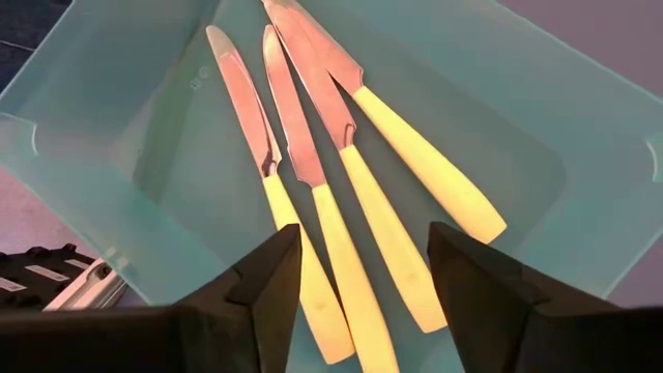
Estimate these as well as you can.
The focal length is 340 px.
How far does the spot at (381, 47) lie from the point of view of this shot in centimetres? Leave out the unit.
20.1
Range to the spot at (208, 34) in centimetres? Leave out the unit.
21.2
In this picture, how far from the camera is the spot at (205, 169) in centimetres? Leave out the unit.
21.1
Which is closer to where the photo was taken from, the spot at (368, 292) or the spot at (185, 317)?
spot at (185, 317)
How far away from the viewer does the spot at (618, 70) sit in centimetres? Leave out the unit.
17.9
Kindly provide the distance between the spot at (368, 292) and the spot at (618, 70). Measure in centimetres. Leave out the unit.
18.2
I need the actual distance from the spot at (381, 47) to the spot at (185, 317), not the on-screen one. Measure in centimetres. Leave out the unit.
19.5
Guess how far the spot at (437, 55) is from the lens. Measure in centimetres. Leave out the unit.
19.5
